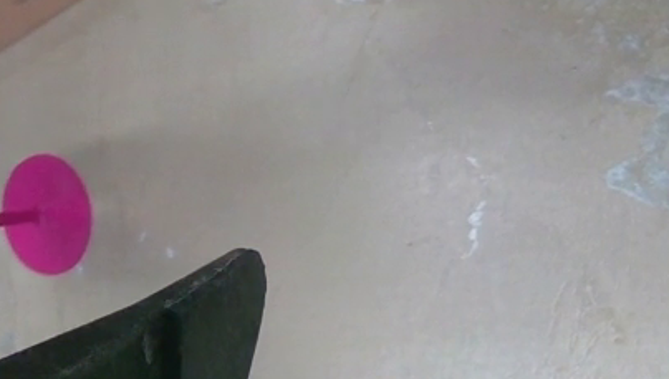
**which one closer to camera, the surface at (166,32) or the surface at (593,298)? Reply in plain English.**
The surface at (593,298) is closest.

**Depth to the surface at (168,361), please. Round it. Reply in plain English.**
Roughly 11 cm from the viewpoint.

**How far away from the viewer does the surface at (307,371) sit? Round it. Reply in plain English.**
Approximately 39 cm.

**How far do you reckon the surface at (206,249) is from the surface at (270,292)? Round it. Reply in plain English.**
approx 5 cm

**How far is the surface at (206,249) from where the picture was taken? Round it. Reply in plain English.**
Looks like 42 cm.

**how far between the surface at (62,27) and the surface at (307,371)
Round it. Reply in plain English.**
Close to 26 cm.

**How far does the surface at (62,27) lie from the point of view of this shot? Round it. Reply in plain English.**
It's roughly 47 cm from the lens.

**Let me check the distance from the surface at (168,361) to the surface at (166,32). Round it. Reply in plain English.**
About 35 cm apart.

